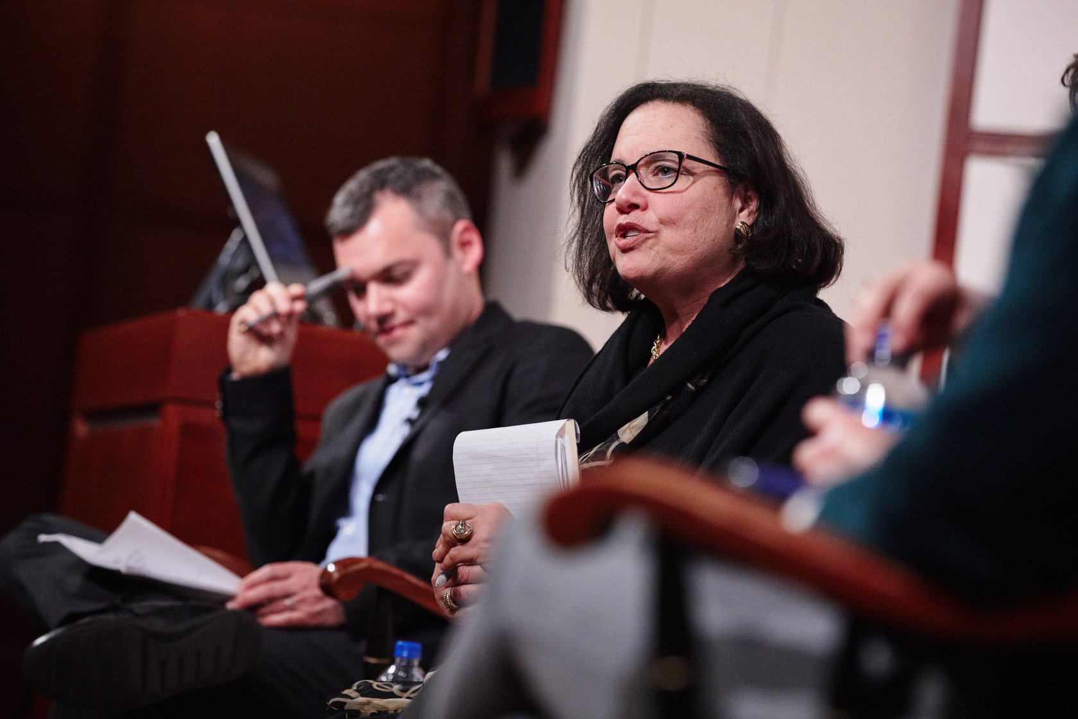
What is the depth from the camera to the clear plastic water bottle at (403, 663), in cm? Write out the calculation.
Edges: (377, 677), (424, 677)
Actual span across the view ~ 4.7 cm
Span in pixels = 424 - 377 = 47 px
Focal length ~ 4310 px
Depth = focal length * actual span / span in pixels = 4310 * 4.7 / 47 = 431.0 cm
